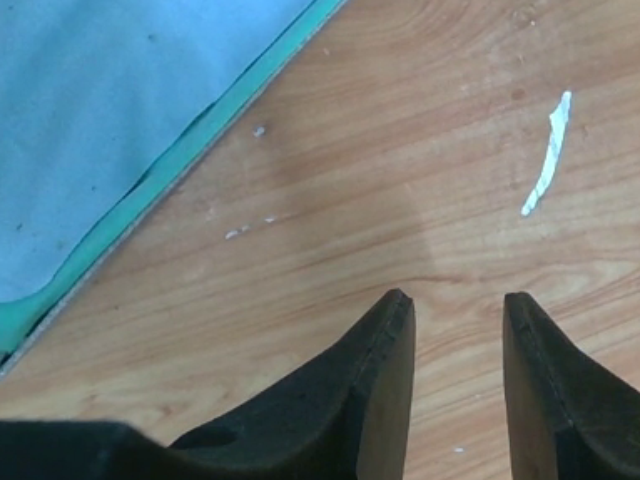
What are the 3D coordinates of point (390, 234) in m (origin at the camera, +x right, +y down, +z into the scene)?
(0.018, -0.001, 0.184)

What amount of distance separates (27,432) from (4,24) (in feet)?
0.480

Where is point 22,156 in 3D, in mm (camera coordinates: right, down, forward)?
(-63, -18, 169)

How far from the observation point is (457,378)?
0.195 m

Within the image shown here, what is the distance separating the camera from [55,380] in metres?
0.191

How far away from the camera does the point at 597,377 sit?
9.2 centimetres

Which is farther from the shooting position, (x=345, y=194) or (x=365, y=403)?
(x=345, y=194)

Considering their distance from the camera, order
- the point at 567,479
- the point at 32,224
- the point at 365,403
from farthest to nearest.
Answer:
the point at 32,224, the point at 365,403, the point at 567,479

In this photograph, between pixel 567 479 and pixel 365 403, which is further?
pixel 365 403

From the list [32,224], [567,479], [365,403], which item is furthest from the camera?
[32,224]

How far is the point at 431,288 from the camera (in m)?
0.188

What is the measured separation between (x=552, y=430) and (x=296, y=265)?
4.57 inches

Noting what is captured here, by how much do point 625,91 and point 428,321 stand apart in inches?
3.15

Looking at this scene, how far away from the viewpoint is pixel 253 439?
76 mm

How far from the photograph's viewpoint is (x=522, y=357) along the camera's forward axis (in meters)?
0.103

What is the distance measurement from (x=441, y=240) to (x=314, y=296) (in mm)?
36

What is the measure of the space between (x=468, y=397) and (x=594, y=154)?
7.4cm

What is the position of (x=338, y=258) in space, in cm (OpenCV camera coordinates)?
(0.5, 0.5, 18.6)

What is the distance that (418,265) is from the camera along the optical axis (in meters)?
0.187

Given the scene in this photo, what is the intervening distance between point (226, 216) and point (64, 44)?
5.1 centimetres

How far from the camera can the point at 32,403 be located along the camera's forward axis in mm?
193

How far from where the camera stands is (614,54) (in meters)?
0.174
